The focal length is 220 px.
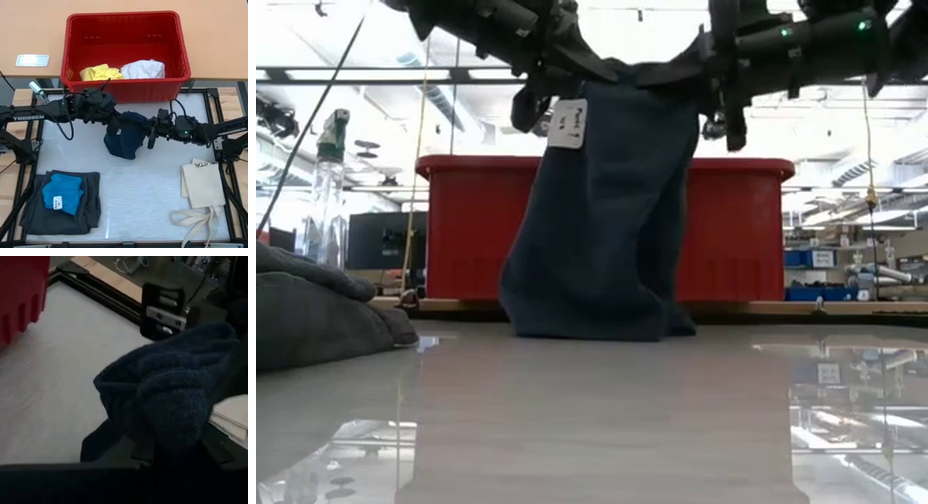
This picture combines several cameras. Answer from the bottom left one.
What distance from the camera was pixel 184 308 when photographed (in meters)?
0.221

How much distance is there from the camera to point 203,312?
16.7cm

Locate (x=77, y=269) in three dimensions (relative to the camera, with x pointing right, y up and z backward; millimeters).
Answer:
(-115, 279, -582)

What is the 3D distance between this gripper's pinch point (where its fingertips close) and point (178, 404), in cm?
2.5

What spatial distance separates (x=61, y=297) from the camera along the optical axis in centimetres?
54.1

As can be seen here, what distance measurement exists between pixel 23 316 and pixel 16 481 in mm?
395

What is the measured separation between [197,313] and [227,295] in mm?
37

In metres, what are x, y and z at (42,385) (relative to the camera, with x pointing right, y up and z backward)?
(-0.132, -0.009, -0.388)

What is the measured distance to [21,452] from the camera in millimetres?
317

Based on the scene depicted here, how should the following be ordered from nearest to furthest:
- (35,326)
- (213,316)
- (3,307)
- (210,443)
(210,443) → (213,316) → (3,307) → (35,326)

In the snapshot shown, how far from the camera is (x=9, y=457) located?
1.013ft

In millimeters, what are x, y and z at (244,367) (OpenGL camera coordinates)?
(84, 9, -147)

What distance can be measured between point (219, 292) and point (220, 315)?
34mm

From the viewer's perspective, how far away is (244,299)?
0.563 feet

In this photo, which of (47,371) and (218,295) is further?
(47,371)

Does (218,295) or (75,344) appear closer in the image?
(218,295)

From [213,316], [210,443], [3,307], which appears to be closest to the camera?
[210,443]

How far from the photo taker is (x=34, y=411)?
1.172 feet

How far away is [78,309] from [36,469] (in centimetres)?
53.8

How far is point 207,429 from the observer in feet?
0.259

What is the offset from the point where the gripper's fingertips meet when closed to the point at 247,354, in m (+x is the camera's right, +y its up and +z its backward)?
(0.060, 0.038, -0.037)

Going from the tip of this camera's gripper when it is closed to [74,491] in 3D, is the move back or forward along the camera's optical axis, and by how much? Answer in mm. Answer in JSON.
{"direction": "back", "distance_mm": 70}

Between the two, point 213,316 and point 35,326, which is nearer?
point 213,316

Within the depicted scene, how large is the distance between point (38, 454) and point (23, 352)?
18.7 cm

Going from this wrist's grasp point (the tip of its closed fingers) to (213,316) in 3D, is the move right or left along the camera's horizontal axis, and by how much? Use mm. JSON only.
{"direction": "right", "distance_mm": 44}

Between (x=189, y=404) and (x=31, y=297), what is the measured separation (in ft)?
1.198

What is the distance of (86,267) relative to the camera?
2.049ft
